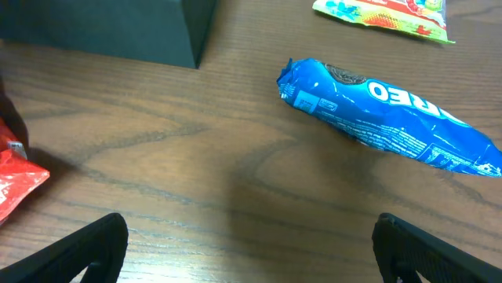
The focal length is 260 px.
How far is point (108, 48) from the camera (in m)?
0.233
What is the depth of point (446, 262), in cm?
6.2
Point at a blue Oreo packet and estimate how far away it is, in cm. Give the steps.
Position in the image: (389, 118)
Opposite edges: (381, 150), (403, 90)
Size in the image = √((403 - 381)² + (150 - 90)²) = 64 px
Physical size ≈ 5.0 cm
Depth = focal length × physical size / size in the image = 260 × 5.0 / 64 = 20.3 cm
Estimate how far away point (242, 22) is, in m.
0.268
